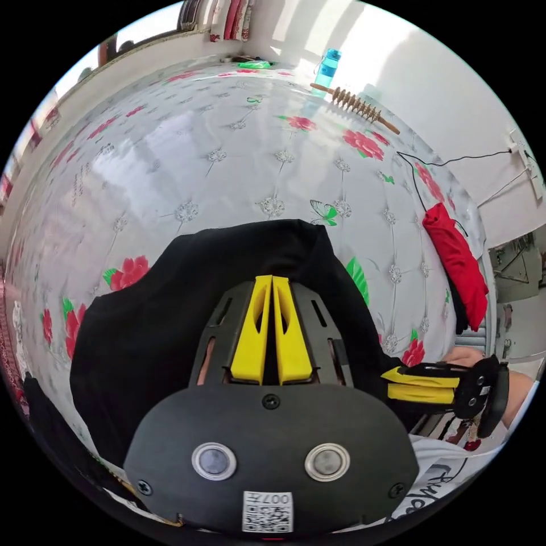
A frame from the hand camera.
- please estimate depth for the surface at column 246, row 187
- The surface at column 246, row 187 sits about 19.9 centimeters away.
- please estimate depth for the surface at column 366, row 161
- The surface at column 366, row 161 sits about 26.3 centimeters away.
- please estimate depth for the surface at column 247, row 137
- The surface at column 247, row 137 sits about 22.0 centimeters away.
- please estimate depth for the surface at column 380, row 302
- The surface at column 380, row 302 sits about 20.1 centimeters away.
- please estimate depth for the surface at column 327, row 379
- The surface at column 327, row 379 sits about 5.7 centimeters away.
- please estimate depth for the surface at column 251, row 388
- The surface at column 251, row 388 sits about 4.9 centimeters away.
